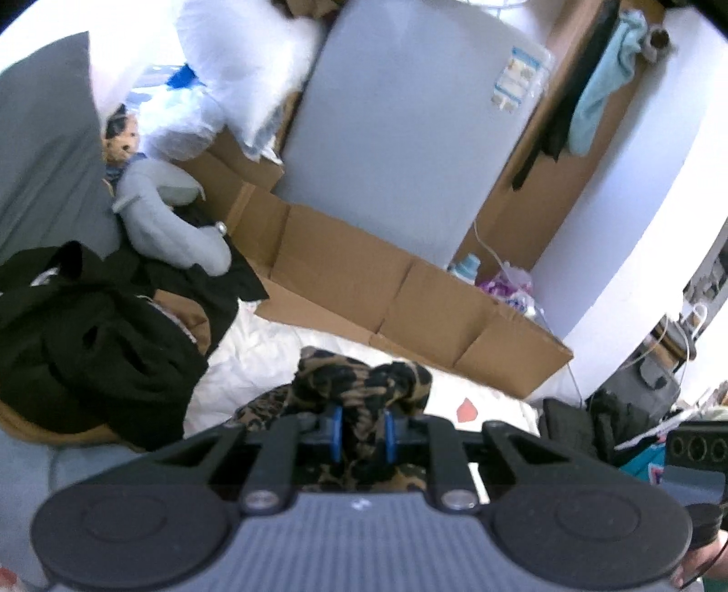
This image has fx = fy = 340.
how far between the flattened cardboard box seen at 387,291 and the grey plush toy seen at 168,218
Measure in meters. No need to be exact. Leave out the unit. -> 0.44
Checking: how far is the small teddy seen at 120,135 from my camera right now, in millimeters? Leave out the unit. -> 372
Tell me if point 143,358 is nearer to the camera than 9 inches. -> nope
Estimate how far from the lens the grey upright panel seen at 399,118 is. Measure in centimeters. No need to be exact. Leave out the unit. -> 58
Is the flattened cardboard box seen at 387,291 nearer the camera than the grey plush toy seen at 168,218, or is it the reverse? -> grey plush toy
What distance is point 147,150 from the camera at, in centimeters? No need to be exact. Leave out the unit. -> 48
